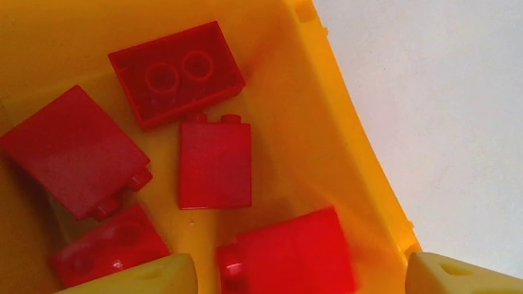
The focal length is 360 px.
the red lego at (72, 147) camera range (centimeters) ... 12.6
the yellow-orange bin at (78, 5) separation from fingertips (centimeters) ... 10.0
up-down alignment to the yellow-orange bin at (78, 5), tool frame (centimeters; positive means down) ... -6.1
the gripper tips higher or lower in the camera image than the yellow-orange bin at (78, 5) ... lower
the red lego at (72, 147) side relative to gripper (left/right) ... left
